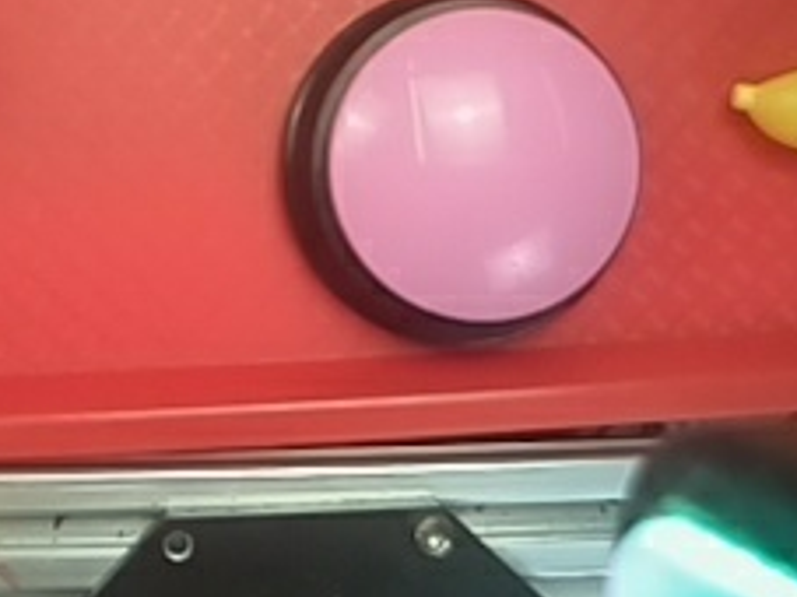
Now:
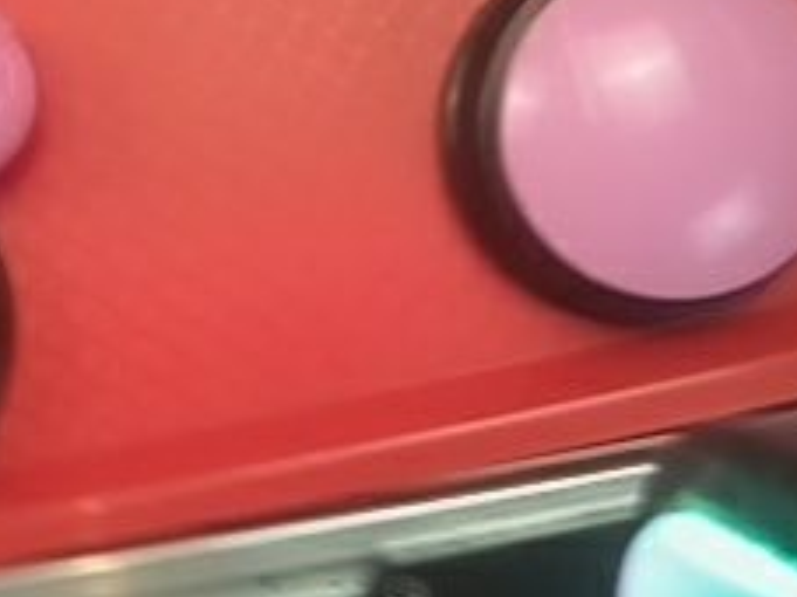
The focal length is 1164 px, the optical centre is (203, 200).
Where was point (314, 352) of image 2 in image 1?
[137, 321]
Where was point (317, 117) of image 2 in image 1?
[175, 109]
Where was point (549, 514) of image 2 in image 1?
[317, 495]
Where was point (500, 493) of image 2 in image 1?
[282, 472]
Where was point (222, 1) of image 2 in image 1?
out of view
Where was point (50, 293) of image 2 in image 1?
out of view
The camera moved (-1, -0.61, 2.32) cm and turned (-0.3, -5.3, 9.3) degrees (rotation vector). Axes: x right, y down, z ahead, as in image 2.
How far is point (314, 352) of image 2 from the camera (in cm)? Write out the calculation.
In image 1: (137, 321)
Lens distortion: small
Without the rotation = (137, 321) rotated by (0.3, 5.3, -9.3) degrees = (264, 315)
Disparity in x = 264 - 314 = -50 px
Pixels from centre = 264 - 203 = 61 px
Depth = (focal length · move right - pixels from centre · move ahead) / disparity = (1164 · (-1) - 61 · 2.32) / (-50) = (-1164 - 141.52) / (-50) = -1305.52 / (-50) = 26.1 cm
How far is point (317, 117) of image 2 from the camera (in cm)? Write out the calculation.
In image 1: (175, 109)
Lens distortion: small
Without the rotation = (175, 109) rotated by (0.3, 5.3, -9.3) degrees = (267, 100)
Disparity in x = 267 - 317 = -50 px
Pixels from centre = 267 - 203 = 64 px
Depth = (focal length · move right - pixels from centre · move ahead) / disparity = (1164 · (-1) - 64 · 2.32) / (-50) = (-1164 - 148.48) / (-50) = -1312.48 / (-50) = 26.2 cm
